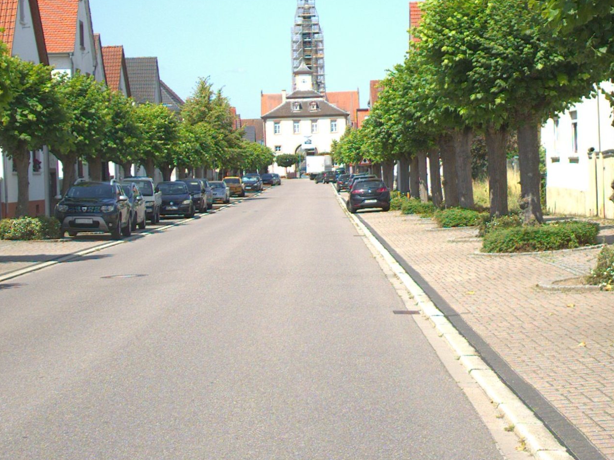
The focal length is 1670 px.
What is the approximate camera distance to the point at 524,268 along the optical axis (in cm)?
2391

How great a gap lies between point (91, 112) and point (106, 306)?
1220 inches

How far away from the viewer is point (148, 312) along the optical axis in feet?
61.0

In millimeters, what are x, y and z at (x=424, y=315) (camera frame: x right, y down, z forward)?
(1277, 918, 18084)

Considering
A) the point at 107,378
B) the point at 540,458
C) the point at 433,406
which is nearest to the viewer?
the point at 540,458

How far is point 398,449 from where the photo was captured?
927 cm

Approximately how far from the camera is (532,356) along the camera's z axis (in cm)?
1362

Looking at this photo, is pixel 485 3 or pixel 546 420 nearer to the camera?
pixel 546 420

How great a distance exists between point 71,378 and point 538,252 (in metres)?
16.2

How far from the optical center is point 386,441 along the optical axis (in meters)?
9.59

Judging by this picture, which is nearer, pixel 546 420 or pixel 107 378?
pixel 546 420

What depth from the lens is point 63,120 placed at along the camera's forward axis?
44.1 meters

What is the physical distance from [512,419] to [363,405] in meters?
1.05

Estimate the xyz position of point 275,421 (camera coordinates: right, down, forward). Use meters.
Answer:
(-0.20, 1.18, 10.40)

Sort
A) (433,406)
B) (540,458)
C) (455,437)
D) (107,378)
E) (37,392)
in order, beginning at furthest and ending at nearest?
(107,378) > (37,392) > (433,406) > (455,437) > (540,458)

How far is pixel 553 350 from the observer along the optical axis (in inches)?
548

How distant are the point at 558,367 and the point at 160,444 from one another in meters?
4.23

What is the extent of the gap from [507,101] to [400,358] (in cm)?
1573

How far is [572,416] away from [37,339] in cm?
721

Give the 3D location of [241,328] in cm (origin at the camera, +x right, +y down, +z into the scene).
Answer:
(-65, 97, 1651)

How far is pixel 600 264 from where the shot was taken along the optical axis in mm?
23728

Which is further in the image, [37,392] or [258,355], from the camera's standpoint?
[258,355]

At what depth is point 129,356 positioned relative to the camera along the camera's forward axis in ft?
46.5
